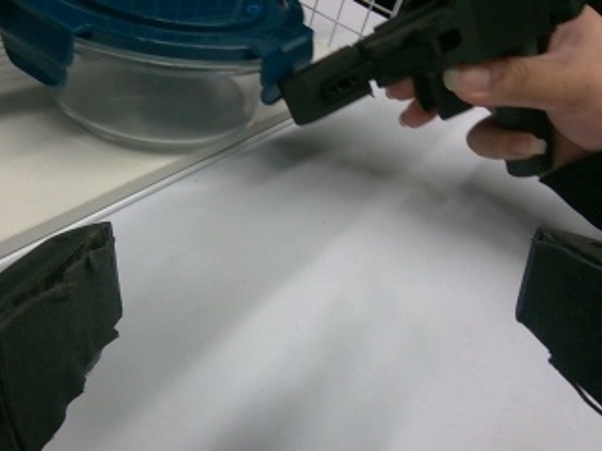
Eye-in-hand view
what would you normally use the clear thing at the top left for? it's normally used for storing food.
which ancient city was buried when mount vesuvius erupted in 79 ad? pompeii
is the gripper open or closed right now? it's open, with its fingers wide apart.
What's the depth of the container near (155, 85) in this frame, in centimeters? 20.1 cm
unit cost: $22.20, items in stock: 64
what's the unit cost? $22.20
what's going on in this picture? a hand holds a black device over a white surface, near a clear container with a blue lid, with two dark gripper fingers at the sides of the view.
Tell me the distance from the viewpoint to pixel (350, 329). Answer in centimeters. 19.2 cm
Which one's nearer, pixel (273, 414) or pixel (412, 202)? pixel (273, 414)
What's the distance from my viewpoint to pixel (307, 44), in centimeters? 20.6 cm
